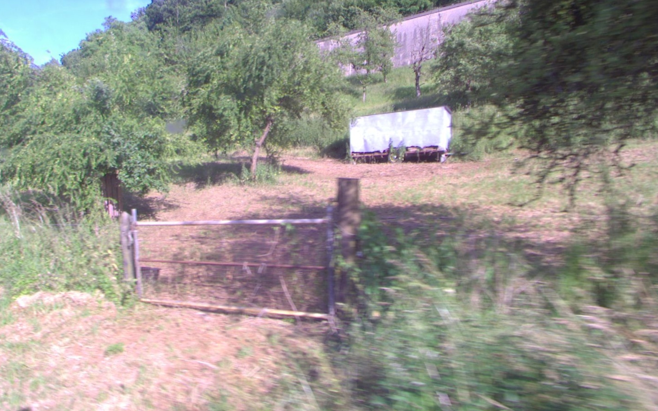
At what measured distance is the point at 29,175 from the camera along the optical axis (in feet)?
34.7

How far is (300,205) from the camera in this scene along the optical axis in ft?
50.2

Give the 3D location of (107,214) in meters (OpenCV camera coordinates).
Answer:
(-6.02, 0.21, 11.79)

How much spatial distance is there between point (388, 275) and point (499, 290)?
42.4 inches

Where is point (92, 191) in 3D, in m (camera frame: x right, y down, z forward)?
(-6.36, -0.35, 11.59)

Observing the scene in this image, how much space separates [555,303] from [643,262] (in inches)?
29.5

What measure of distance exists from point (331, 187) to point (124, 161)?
26.6 feet

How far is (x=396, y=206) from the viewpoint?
14359 mm

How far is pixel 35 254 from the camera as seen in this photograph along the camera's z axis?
7058 millimetres

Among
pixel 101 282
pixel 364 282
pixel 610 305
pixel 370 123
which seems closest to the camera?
pixel 610 305

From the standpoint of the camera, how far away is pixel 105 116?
1241 cm

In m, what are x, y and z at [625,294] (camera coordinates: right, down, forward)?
(2.45, 0.72, 4.01)

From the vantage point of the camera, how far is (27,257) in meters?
7.08

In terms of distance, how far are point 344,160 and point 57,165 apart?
51.9 feet

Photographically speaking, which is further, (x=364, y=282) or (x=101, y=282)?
(x=101, y=282)

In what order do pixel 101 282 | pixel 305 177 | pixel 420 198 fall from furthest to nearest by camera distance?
1. pixel 305 177
2. pixel 420 198
3. pixel 101 282

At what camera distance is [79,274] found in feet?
20.5

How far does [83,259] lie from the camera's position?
6359 mm

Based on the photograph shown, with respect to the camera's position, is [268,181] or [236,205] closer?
[236,205]

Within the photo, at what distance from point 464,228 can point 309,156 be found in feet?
56.1

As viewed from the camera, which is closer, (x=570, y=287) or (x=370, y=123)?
(x=570, y=287)

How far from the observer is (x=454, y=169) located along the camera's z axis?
20.2 metres

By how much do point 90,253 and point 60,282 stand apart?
60 centimetres
